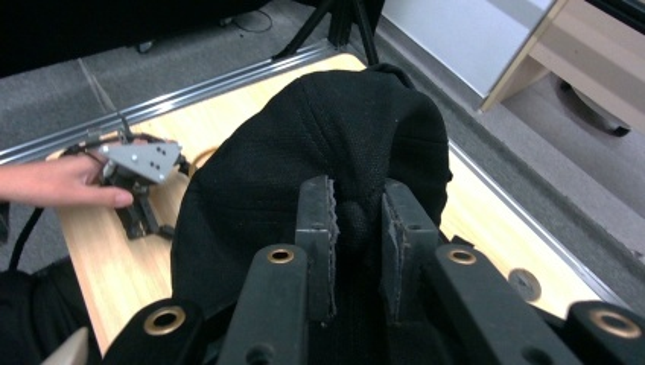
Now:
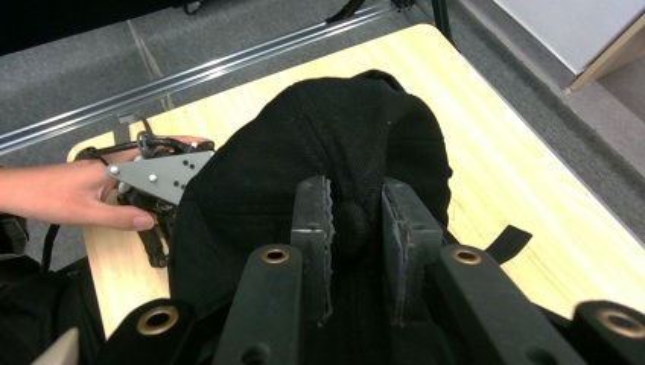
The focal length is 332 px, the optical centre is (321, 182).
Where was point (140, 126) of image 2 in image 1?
[111, 133]
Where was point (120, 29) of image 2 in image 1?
[71, 67]
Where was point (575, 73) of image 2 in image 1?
[483, 97]
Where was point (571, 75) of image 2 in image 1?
[480, 99]
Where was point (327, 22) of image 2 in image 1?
[273, 58]
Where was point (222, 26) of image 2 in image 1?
[174, 64]
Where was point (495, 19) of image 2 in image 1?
[416, 55]
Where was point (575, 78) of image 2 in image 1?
[483, 101]
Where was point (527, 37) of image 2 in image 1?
[443, 69]
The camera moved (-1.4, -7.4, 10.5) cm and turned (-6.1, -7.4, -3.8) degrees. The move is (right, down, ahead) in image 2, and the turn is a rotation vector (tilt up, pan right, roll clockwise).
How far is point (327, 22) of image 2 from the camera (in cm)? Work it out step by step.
Match in image 1: (273, 58)
Lens distortion: small
With the camera's turn undone = (273, 58) rotated by (6.1, 7.4, 3.8) degrees = (325, 16)
Parallax in y = 16 − 22 = -6 px, too small to triangulate
Estimated depth ≈ 142.0 cm
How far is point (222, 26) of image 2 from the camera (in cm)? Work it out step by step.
Match in image 1: (174, 64)
Lens distortion: small
With the camera's turn undone = (174, 64) rotated by (6.1, 7.4, 3.8) degrees = (227, 21)
Parallax in x = 227 − 222 = 5 px, too small to triangulate
Estimated depth ≈ 140.1 cm
